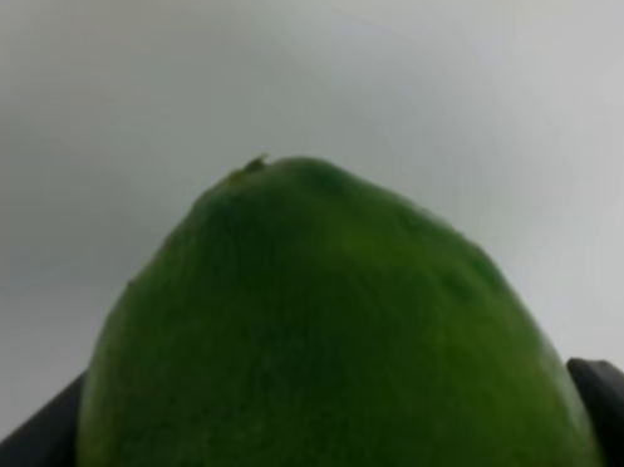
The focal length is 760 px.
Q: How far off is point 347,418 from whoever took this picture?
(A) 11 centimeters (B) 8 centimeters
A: (B) 8 centimeters
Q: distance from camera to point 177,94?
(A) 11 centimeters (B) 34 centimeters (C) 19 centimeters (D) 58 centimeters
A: (C) 19 centimeters
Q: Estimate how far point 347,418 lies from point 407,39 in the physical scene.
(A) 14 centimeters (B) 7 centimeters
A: (A) 14 centimeters
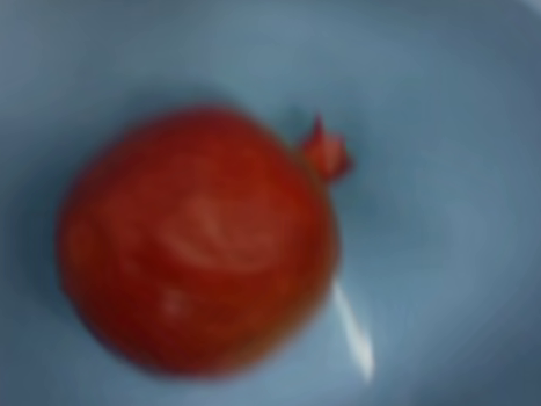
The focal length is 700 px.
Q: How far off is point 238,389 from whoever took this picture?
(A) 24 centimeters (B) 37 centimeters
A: (A) 24 centimeters
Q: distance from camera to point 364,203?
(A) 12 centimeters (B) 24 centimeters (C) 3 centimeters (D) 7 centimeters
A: (B) 24 centimeters
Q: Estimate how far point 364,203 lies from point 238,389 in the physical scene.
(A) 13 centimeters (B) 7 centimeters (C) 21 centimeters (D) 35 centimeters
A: (B) 7 centimeters
